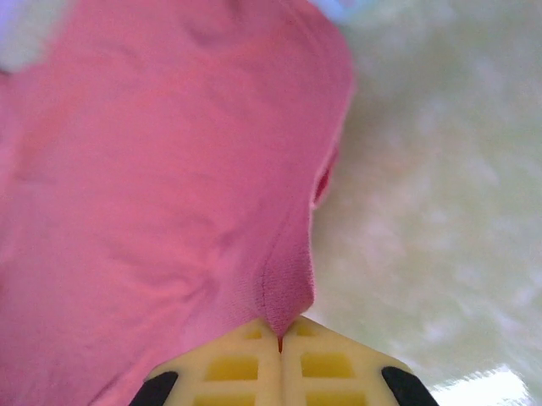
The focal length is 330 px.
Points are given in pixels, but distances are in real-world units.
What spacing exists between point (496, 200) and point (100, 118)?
337mm

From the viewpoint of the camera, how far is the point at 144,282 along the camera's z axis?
0.291m

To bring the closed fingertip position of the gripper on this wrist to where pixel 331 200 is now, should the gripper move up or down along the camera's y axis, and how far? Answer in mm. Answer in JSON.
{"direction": "up", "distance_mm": 39}

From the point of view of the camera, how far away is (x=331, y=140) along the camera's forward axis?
0.217 m

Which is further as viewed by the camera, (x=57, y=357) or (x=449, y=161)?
(x=57, y=357)

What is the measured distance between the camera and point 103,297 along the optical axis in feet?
1.035

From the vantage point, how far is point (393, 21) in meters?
0.200

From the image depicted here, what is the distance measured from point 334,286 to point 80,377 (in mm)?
292

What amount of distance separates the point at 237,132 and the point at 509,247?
0.188 metres

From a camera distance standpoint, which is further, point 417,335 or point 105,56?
point 105,56

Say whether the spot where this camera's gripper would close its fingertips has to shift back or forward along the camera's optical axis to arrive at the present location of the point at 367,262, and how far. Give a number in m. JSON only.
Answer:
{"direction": "forward", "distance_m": 0.117}

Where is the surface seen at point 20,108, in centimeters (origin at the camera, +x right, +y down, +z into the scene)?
(-30.4, -11.4, 39.3)

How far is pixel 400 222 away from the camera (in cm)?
20.0

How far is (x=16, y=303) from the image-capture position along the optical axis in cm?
39.0

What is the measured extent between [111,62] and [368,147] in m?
0.262

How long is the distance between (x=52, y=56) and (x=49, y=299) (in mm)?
271

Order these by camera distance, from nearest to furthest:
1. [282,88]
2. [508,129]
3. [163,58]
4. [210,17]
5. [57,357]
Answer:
[508,129]
[282,88]
[210,17]
[163,58]
[57,357]

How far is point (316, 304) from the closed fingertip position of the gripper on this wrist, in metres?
0.141

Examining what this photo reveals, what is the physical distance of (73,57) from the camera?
34.6cm

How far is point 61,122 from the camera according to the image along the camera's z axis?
354 mm

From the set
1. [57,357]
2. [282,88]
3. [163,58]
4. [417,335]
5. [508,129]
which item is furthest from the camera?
[57,357]

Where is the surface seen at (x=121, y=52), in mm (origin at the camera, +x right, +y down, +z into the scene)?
(-144, -144, 309)

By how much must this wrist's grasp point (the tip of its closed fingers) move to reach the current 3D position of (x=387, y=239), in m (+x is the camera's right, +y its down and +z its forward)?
(0.069, -0.014, 0.111)

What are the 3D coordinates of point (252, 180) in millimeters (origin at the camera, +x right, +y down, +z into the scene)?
(-15, -17, 245)

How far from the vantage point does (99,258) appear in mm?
319

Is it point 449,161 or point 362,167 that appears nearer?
point 449,161

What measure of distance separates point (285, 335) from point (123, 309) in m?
0.274
